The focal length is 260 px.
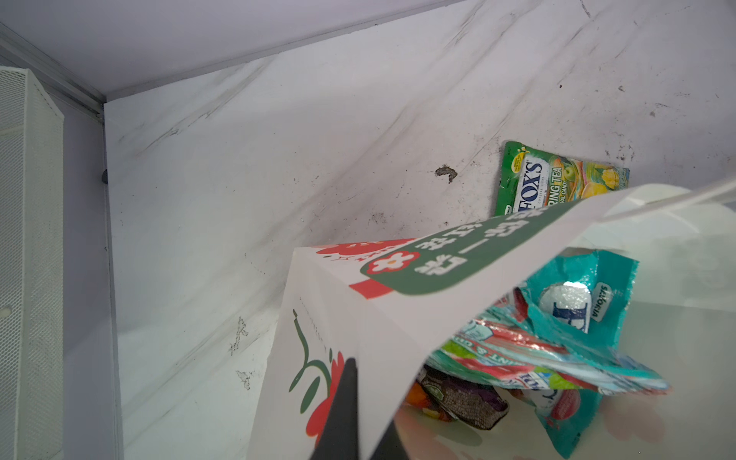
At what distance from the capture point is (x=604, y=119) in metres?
0.396

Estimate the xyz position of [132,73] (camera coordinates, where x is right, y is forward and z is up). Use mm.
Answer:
(-398, 451, 249)

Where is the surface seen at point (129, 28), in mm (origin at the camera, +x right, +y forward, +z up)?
(-346, 387, 277)

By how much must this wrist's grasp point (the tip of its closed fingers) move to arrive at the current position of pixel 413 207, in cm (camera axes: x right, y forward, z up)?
(7.7, 29.1, 7.6)

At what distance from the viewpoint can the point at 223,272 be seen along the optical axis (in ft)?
1.256

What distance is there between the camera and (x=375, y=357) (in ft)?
0.260

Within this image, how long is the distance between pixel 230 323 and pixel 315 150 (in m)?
0.271

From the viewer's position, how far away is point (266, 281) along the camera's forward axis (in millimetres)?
377

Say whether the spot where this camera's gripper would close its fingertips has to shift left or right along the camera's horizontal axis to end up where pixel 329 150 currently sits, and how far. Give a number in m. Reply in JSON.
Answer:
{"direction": "left", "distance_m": 0.049}

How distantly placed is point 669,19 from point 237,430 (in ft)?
2.870

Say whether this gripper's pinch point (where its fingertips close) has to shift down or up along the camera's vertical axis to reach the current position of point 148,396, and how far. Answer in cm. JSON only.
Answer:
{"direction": "down", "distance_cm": 16.8}

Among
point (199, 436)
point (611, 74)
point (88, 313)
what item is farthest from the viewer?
point (611, 74)

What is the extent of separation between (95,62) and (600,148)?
804mm

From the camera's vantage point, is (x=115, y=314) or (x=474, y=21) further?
(x=474, y=21)

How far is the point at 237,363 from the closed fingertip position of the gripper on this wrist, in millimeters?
338

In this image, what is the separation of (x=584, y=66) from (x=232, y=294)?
63.7 cm

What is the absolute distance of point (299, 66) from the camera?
1.445 ft

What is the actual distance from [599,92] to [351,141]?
394 millimetres

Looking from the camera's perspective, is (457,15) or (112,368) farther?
(457,15)

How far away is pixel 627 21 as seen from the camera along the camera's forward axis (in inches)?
16.68

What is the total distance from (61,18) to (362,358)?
22.97 inches

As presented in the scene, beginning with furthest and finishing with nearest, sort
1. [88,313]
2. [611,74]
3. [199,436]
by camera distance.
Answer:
[611,74]
[88,313]
[199,436]

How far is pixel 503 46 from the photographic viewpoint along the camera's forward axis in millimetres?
427

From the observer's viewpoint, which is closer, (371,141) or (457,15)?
(371,141)

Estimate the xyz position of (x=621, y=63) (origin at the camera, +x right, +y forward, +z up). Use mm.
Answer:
(415, 411, 242)

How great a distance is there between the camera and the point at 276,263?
38.1 cm

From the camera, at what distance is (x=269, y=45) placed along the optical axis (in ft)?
1.499
